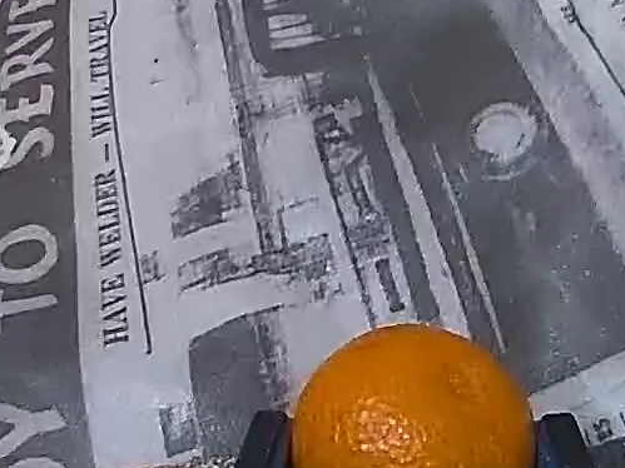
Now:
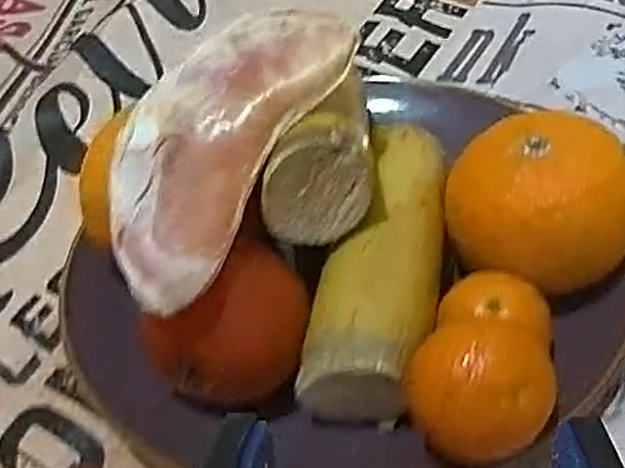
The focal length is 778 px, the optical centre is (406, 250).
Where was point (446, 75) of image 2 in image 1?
out of view
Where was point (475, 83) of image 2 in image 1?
out of view
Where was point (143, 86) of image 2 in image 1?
out of view
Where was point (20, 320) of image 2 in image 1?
out of view
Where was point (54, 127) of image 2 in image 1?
out of view
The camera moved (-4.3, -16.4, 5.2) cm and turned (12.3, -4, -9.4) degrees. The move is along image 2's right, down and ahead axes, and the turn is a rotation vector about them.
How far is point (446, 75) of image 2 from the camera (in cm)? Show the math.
Same point in image 1: out of view, so can't triangulate
Estimated depth: about 34.7 cm
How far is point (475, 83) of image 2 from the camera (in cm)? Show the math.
Same point in image 1: out of view, so can't triangulate
Estimated depth: about 33.8 cm
